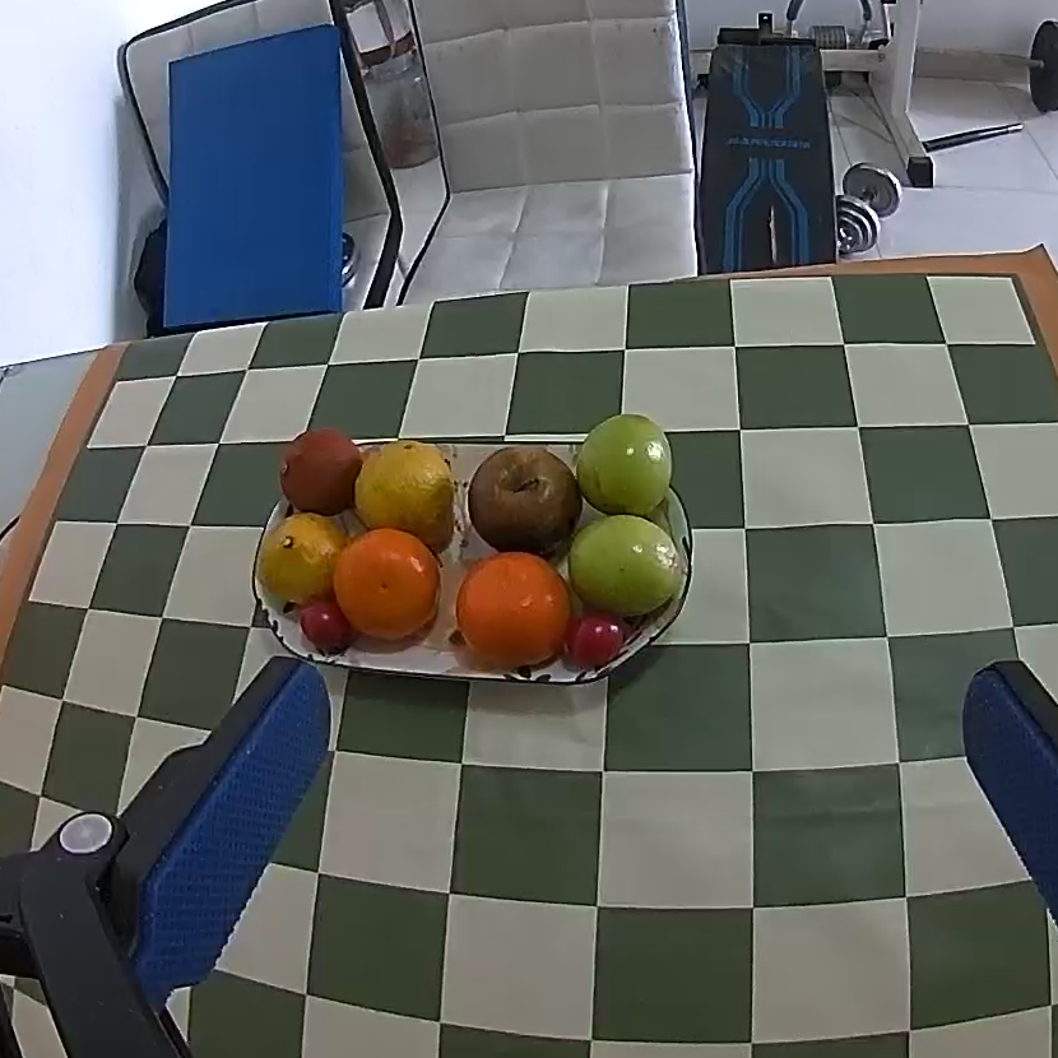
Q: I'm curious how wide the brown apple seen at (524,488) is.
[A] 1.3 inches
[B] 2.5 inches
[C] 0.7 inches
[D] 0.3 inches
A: [B] 2.5 inches
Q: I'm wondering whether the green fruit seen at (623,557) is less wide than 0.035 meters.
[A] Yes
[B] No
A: [B] No
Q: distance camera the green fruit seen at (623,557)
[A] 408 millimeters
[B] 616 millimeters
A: [A] 408 millimeters
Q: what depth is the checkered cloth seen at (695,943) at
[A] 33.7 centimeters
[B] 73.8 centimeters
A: [A] 33.7 centimeters
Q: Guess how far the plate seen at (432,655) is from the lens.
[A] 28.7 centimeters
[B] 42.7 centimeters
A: [B] 42.7 centimeters
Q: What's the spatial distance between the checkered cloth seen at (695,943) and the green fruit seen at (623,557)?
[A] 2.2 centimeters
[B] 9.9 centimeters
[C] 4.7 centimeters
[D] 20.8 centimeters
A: [D] 20.8 centimeters
